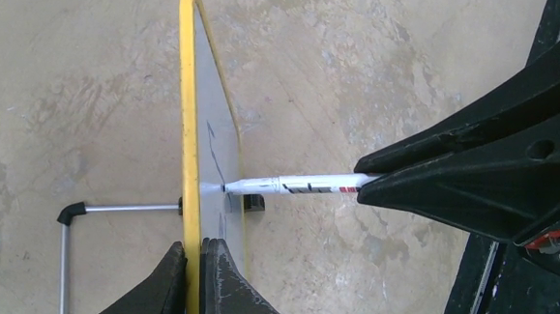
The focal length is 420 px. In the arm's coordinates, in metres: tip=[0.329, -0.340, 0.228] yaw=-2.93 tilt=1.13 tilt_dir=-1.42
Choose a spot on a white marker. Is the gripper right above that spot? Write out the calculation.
White marker: at (312, 184)
Spot straight below the gripper: (181, 276)
Error right in the image ≈ 0.062 m
Error up in the image ≈ 0.040 m
Image right, in the arm's axes = (cos(yaw), sin(yaw)) = (cos(-2.93), sin(-2.93)) = (-0.978, -0.210)
Image up, in the arm's axes = (-sin(yaw), cos(yaw)) = (0.210, -0.978)
Move = error right × image right + error up × image up = 0.062 × (-0.978, -0.210) + 0.040 × (0.210, -0.978) = (-0.052, -0.052) m
Goal = tip + move = (0.329, -0.340) + (-0.052, -0.052) = (0.277, -0.392) m
Length of the move = √((-0.052)² + (-0.052)²) = 0.074 m
Lined up (within 0.02 m)? 0.074 ≥ 0.02, so no
